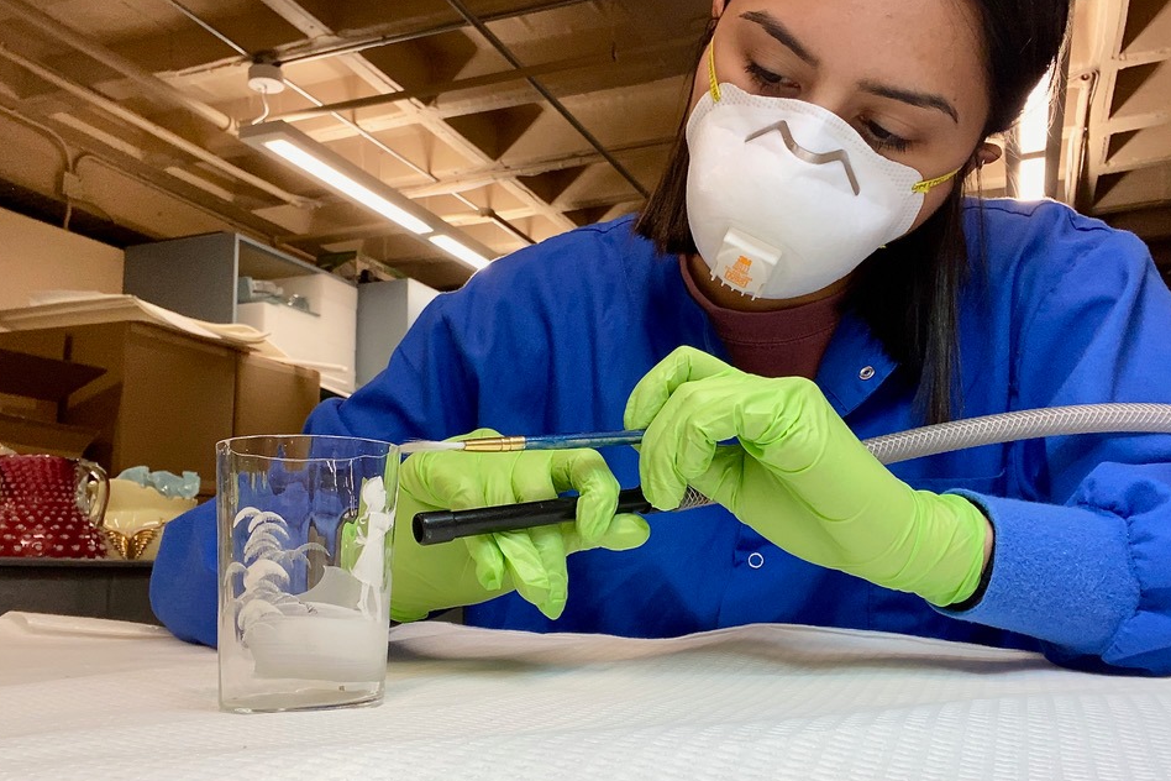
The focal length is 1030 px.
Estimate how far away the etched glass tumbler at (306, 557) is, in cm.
56.2
